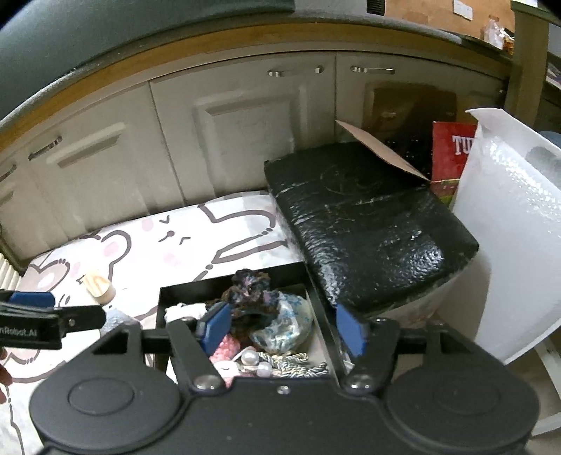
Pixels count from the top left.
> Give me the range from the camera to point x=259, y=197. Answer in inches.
I'd say 21.7 in.
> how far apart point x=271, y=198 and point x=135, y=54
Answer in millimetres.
roughly 378 mm
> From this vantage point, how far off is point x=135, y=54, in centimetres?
It's about 28.2 cm away.
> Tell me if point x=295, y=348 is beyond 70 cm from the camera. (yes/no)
no
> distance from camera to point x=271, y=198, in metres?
I'd estimate 0.509 m.
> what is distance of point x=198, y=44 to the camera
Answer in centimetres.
It's 31.3 cm away.
